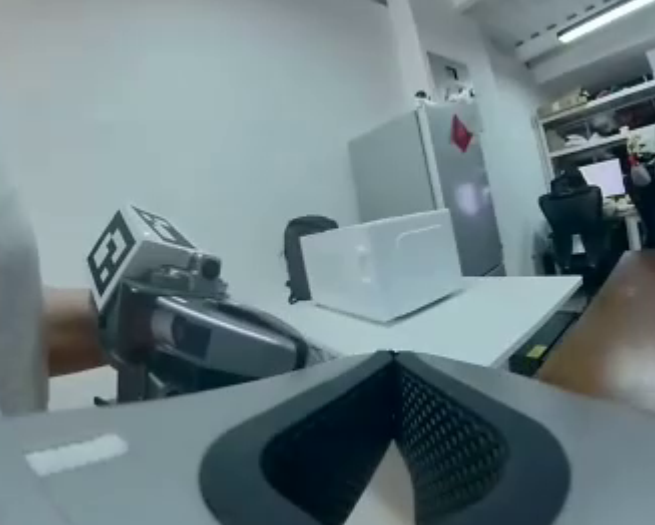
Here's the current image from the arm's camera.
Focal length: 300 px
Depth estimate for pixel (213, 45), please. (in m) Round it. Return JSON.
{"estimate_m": 1.4}
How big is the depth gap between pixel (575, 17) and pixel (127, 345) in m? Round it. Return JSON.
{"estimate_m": 1.7}
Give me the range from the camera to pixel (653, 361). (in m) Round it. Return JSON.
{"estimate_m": 0.3}
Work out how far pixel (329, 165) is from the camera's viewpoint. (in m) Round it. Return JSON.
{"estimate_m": 1.6}
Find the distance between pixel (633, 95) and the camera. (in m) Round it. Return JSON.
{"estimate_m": 1.7}
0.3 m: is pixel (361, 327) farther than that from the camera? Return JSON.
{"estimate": true}
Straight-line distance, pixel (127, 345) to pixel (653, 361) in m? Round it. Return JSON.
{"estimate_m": 0.6}
